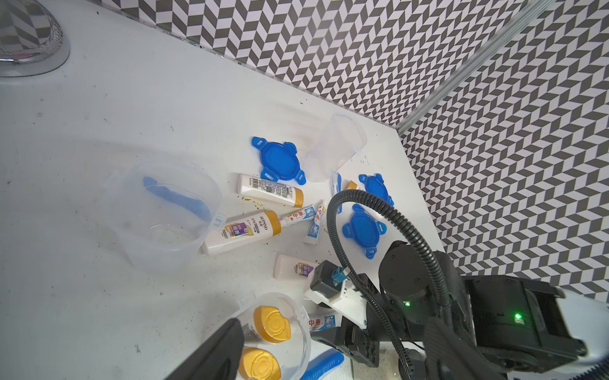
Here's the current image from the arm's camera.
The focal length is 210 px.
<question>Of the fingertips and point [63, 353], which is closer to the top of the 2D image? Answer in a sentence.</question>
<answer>The fingertips are closer to the top edge than point [63, 353].</answer>
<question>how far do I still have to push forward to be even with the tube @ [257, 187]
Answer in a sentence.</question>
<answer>The fingertips would draw even with the tube @ [257, 187] after a forward move of 28.5 centimeters.</answer>
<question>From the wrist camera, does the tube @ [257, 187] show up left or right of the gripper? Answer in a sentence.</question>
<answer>In this image, the tube @ [257, 187] sits on the gripper's left.</answer>
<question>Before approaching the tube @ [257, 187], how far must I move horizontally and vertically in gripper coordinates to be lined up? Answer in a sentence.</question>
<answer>To line the gripper up with the tube @ [257, 187] in its own frame, it should move 11.6 centimeters left and 5.9 centimeters down.</answer>
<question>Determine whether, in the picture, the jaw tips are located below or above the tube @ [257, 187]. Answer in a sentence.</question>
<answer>In the picture, the jaw tips are below the tube @ [257, 187].</answer>
